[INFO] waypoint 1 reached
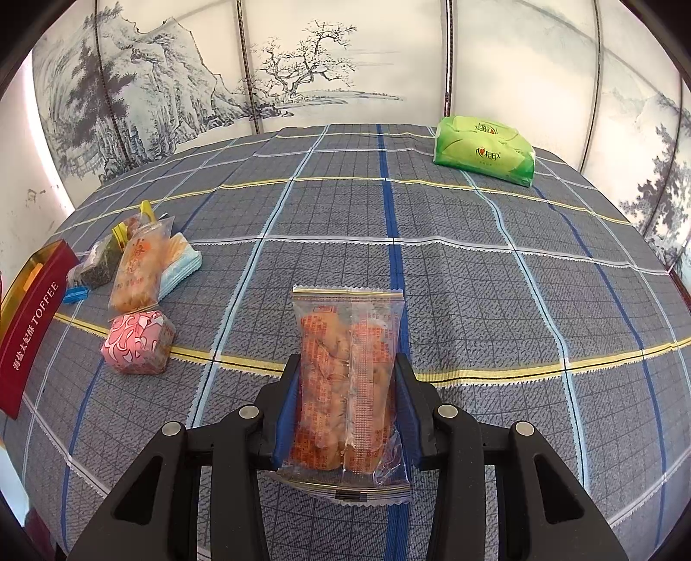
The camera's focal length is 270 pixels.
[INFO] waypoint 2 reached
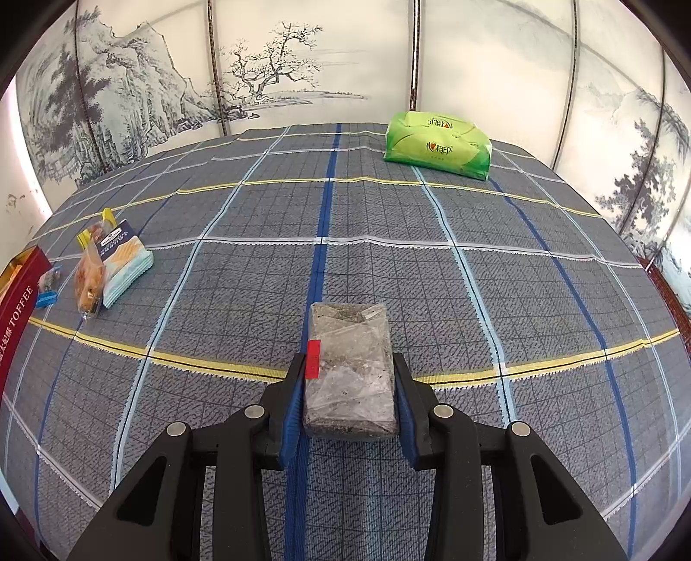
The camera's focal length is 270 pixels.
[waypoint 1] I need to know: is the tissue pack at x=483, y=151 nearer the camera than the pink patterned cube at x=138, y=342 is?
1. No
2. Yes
1
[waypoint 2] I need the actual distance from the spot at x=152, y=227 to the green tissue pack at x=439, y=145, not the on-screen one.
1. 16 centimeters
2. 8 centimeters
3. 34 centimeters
3
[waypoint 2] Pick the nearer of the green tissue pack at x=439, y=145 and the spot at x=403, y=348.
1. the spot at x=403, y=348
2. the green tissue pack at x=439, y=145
1
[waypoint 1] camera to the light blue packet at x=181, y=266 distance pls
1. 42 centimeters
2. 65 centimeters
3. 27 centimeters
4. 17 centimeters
4
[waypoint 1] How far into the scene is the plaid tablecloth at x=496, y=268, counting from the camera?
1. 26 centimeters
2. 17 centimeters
2
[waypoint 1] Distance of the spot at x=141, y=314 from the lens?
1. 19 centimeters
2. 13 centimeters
2
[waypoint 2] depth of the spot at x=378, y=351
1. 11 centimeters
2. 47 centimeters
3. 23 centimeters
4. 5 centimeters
1
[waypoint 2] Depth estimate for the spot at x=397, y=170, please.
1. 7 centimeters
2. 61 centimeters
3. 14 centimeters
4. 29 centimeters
4
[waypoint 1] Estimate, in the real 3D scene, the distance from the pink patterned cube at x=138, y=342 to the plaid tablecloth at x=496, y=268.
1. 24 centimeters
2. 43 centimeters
1
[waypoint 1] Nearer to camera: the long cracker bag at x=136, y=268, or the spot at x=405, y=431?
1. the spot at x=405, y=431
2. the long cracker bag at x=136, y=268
1
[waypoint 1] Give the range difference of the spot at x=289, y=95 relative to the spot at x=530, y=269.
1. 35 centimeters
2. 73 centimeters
1
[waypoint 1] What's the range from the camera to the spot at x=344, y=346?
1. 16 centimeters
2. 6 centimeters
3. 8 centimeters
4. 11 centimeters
4
